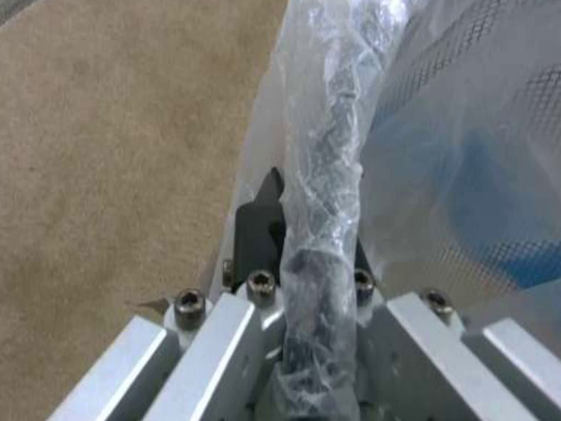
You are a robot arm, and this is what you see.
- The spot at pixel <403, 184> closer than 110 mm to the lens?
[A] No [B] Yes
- A
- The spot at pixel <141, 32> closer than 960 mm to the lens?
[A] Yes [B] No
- A
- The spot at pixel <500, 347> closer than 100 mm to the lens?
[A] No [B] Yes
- B
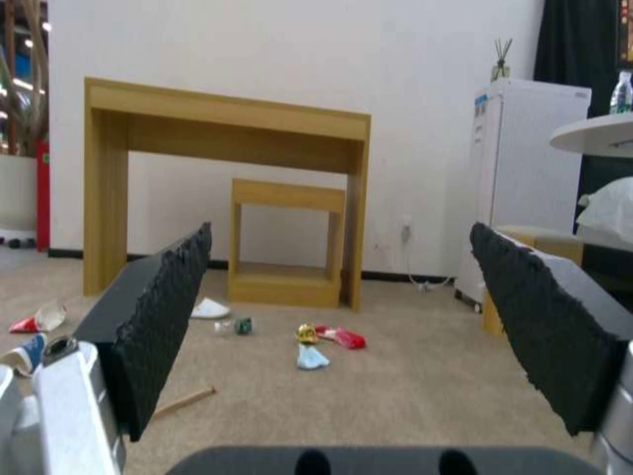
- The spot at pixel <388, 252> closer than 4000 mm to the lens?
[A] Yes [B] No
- A
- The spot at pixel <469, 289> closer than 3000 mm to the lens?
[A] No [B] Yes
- B
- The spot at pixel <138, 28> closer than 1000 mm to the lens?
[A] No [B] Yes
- A
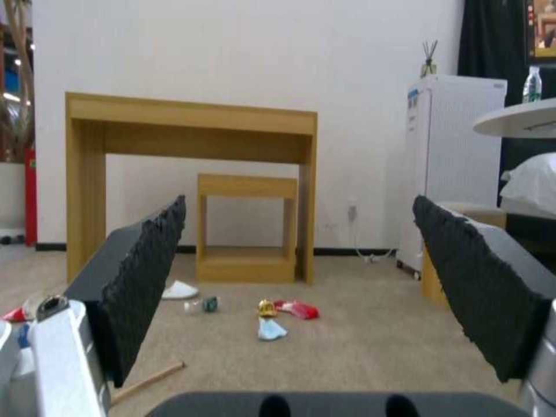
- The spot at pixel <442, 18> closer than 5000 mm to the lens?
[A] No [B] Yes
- B
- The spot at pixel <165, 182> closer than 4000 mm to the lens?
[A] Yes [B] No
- A
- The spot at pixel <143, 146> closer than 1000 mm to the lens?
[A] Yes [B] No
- B
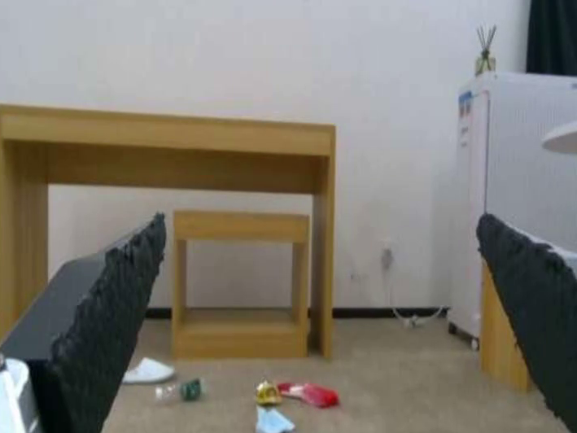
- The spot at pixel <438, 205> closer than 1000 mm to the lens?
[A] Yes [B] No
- B
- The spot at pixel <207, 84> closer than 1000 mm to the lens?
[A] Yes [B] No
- B
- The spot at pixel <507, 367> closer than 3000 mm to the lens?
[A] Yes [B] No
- A
